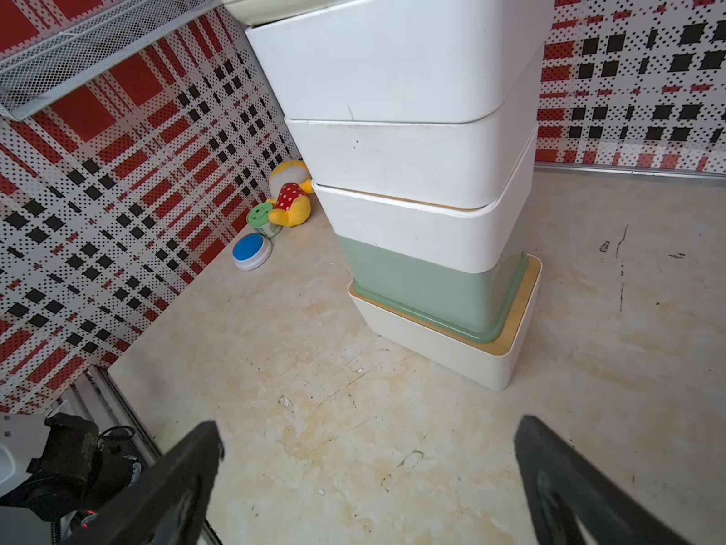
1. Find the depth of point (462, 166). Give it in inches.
roughly 7 in
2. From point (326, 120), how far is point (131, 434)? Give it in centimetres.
roughly 56 cm
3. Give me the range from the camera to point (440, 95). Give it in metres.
roughly 0.16 m
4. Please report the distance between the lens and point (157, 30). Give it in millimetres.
roughly 552 mm
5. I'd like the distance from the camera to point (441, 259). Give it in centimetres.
roughly 26 cm
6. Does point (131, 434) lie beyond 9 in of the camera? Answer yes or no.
yes
